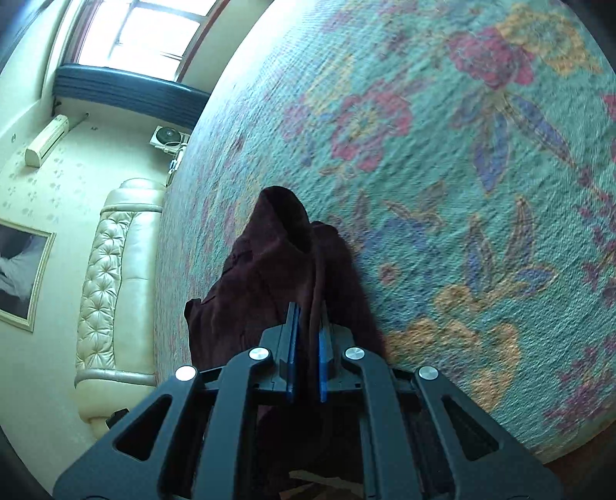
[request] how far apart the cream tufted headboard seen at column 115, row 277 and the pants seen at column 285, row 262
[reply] roughly 1.625 m
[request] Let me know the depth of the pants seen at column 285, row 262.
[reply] roughly 0.159 m
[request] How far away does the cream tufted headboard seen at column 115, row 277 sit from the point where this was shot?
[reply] roughly 1.175 m
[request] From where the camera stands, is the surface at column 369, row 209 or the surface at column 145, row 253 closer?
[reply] the surface at column 369, row 209
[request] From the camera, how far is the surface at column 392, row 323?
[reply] roughly 0.125 m
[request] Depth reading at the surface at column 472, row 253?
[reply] roughly 0.095 m
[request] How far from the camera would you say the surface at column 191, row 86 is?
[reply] roughly 2.124 m
